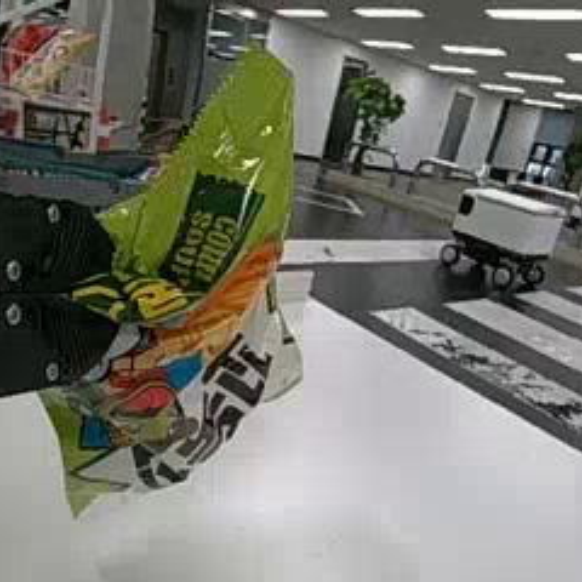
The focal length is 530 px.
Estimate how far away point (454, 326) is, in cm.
315.7
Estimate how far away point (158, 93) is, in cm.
892.6
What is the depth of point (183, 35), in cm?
871.8
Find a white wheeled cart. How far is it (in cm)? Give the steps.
Location: (508, 226)
Endpoints: (455, 221), (549, 255)
Size in the image = √((549 - 455)² + (255 - 221)²) = 100 px
Real size ≈ 78.3 cm
Distance from the camera = focal length × real size / size in the image = 530 × 78.3 / 100 = 415.0 cm
